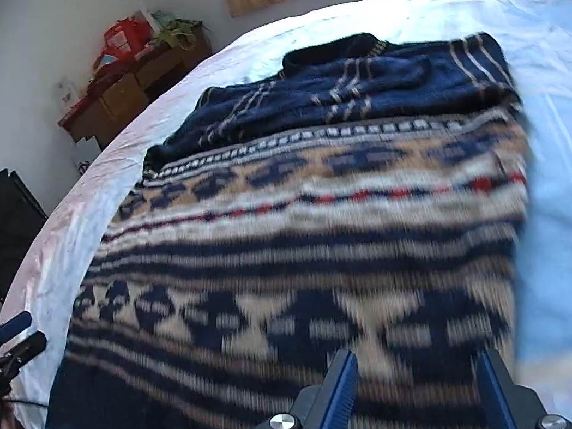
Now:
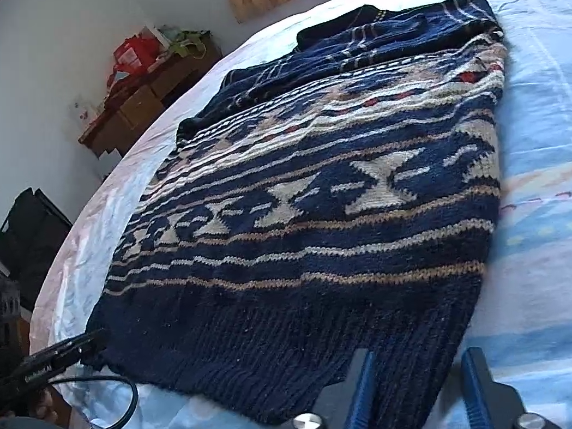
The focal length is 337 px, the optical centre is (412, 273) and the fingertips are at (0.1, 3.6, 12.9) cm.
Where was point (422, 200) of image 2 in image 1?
[419, 379]
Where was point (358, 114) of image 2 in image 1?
[344, 211]
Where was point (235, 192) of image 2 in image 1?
[199, 284]
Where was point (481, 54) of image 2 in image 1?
[498, 147]
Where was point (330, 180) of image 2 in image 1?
[308, 312]
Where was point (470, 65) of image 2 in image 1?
[486, 165]
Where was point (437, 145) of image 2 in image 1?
[440, 301]
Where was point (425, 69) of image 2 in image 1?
[427, 151]
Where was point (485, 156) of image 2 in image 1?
[499, 337]
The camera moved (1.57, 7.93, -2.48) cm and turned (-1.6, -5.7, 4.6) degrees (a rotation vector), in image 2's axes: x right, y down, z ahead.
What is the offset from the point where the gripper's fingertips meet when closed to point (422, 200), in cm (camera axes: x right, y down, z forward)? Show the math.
Match in image 1: (419, 379)
Lens distortion: small
Without the rotation = (419, 379) rotated by (1.6, 5.7, -4.6) degrees = (461, 367)
Shift in y = 367 - 200 = 167 px
Pixels from centre = 367 - 273 = 94 px
Depth = (focal length · move down - pixels from centre · move ahead) / shift = (337 · 7.93 - 94 · (-2.48)) / 167 = (2672.41 - (-233.12)) / 167 = 2905.53 / 167 = 17.4 cm
Right of the camera = (x - centre x) · depth / focal length = (422 - 412) · 17.4 / 337 = 0.5 cm
Down from the camera = (y - centre y) · depth / focal length = (200 - 273) · 17.4 / 337 = -3.8 cm
Offset = (right, down, depth) - fingertips = (0.5, -3.8, 17.4) - (0.1, 3.6, 12.9) = (0.4, -7.4, 4.5) cm
Between the fingers? no
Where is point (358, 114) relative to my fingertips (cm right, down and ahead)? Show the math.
Match in image 1: (344, 211)
Lens distortion: too large to triangulate
Depth by eye ≈ 23.7 cm
Right of the camera ≈ -4.2 cm
Down from the camera ≈ -12.3 cm
Offset = (right, down, depth) - fingertips = (-4.2, -12.3, 23.7) - (0.1, 3.6, 12.9) = (-4.3, -15.9, 10.8) cm
Between the fingers? no
